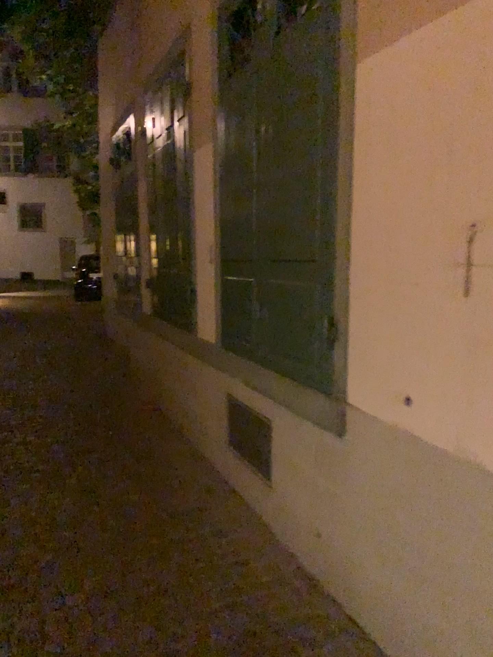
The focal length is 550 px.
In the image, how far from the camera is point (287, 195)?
265 cm

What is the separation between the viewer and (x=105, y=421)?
478 centimetres

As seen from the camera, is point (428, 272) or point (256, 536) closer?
point (428, 272)

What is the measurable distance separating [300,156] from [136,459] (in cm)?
248

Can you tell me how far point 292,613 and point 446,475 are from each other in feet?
3.28

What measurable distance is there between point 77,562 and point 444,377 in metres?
2.00

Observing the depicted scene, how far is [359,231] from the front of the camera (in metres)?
2.12

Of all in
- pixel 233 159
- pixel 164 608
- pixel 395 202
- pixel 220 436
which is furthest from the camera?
pixel 220 436

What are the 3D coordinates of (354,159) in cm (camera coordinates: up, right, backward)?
(63, 42, -213)

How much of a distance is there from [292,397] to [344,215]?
2.92ft

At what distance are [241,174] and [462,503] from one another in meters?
2.17

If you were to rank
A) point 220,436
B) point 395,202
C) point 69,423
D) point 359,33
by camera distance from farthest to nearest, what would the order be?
1. point 69,423
2. point 220,436
3. point 359,33
4. point 395,202

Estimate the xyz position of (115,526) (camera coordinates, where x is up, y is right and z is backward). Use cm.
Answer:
(-112, -71, -300)

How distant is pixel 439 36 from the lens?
1.64 m

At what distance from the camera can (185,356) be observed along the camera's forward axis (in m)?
4.50

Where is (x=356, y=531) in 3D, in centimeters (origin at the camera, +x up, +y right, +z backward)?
(-85, 45, -221)

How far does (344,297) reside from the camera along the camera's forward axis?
2.30 m

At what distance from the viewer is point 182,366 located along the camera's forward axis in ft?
15.2

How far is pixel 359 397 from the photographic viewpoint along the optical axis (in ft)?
7.20

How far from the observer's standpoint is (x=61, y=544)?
9.31 feet

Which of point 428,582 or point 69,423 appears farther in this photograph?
point 69,423

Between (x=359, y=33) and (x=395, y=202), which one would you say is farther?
(x=359, y=33)

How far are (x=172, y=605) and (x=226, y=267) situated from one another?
1955 mm
